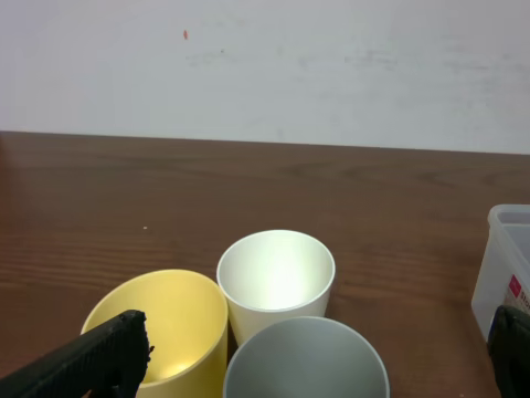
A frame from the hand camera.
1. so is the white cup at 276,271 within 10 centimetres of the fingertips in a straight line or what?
Nope.
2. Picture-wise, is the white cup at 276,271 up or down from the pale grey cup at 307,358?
up
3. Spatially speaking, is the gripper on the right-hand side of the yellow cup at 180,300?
Yep.
